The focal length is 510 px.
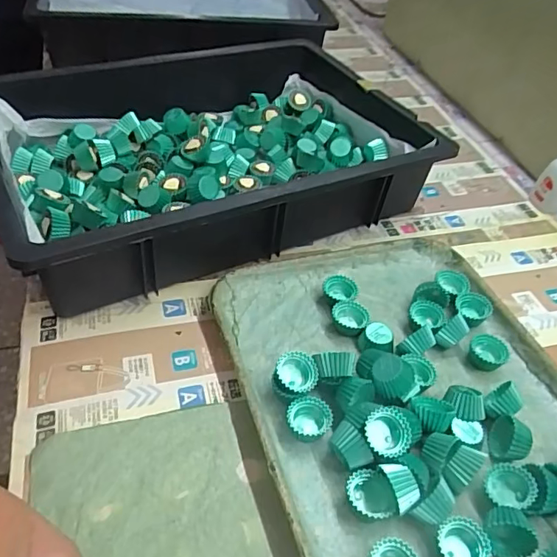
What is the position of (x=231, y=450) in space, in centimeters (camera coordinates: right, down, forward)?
(-3.4, 12.4, 36.7)

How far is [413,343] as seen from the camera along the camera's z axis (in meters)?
0.424

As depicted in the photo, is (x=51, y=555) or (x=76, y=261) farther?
(x=76, y=261)

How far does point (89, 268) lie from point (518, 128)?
775mm

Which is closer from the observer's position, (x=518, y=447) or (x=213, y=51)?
(x=518, y=447)

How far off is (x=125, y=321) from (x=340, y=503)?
233 mm

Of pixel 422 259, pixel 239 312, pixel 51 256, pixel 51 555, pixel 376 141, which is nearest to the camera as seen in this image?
pixel 51 555

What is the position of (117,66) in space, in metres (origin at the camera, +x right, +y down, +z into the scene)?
(-0.195, -0.257, 0.619)

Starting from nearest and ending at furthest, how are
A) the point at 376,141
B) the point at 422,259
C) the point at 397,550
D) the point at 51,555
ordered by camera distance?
the point at 51,555 → the point at 397,550 → the point at 422,259 → the point at 376,141

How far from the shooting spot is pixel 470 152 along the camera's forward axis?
0.729 meters

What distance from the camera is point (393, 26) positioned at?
1.031 metres

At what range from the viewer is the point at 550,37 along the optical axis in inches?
29.89

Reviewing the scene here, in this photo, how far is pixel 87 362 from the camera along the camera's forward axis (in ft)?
1.342

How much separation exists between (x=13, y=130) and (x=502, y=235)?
0.569 metres

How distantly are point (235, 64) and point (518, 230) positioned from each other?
41.9 centimetres

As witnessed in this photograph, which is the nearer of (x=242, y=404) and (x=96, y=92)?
(x=242, y=404)

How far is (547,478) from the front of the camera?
34.5cm

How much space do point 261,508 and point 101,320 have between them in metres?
0.211

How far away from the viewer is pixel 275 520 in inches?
13.21

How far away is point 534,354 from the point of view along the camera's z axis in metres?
0.441

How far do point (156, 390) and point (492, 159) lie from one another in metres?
0.573

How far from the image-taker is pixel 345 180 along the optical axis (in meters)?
0.477

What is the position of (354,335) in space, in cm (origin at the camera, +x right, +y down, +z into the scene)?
(6.6, 5.0, 44.6)
